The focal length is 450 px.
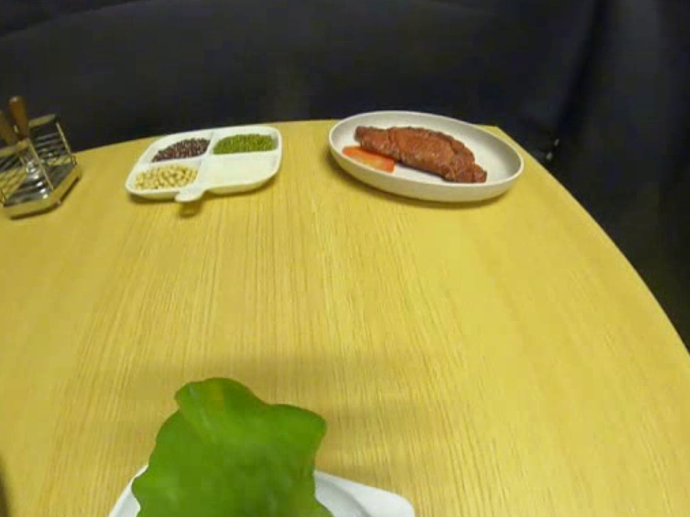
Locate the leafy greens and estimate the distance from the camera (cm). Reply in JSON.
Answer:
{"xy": [225, 483], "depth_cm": 13.4}

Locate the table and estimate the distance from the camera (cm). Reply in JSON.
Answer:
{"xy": [483, 373], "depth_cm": 26.1}

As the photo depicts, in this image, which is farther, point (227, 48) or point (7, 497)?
point (227, 48)

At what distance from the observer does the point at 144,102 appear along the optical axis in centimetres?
57.6

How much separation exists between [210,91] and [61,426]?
0.545 metres

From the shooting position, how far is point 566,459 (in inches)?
8.40

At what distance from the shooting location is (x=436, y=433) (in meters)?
0.227

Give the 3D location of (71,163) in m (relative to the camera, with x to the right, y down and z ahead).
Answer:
(-0.323, -0.155, 0.469)

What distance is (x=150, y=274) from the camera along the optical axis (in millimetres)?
330

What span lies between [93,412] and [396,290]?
22.6 cm

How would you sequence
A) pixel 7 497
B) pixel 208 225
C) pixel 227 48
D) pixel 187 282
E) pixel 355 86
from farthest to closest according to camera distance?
pixel 355 86
pixel 227 48
pixel 208 225
pixel 187 282
pixel 7 497

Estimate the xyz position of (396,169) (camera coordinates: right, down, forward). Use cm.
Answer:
(5.4, -10.6, 45.0)

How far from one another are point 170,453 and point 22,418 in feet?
0.533

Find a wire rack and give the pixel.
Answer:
(31,166)

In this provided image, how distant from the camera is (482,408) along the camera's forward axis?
9.47 inches

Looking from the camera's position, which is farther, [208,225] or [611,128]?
[611,128]

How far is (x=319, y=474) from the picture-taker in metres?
0.194

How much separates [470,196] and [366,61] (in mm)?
346

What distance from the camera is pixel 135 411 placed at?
22.9cm

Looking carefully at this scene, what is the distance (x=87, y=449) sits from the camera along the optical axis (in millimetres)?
205
